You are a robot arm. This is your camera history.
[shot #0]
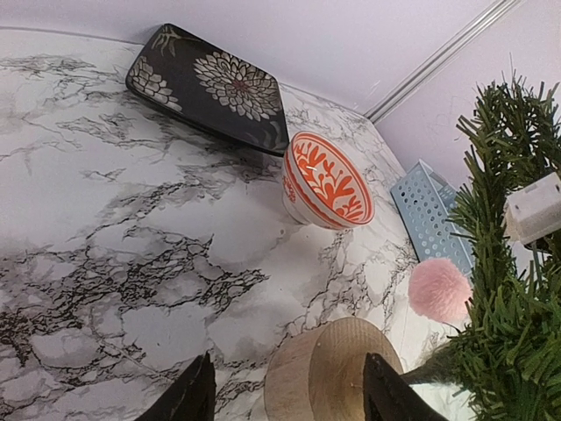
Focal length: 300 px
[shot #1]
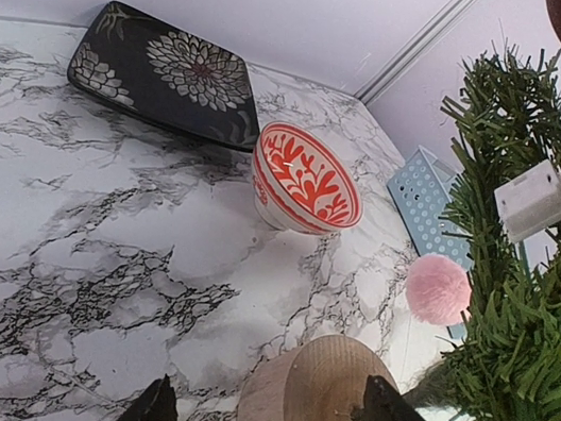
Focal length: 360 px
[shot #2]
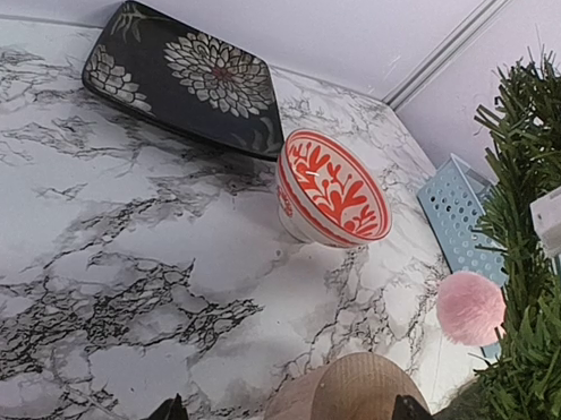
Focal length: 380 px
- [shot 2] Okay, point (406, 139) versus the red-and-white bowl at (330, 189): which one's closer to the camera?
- The red-and-white bowl at (330, 189)
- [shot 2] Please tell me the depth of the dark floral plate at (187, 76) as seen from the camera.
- 14.5 inches
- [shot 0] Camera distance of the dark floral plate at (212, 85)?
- 13.2 inches
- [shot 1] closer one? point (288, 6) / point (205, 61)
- Point (205, 61)
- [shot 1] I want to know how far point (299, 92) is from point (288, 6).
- 5.5 inches
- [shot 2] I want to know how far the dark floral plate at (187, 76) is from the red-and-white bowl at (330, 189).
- 7.3 inches
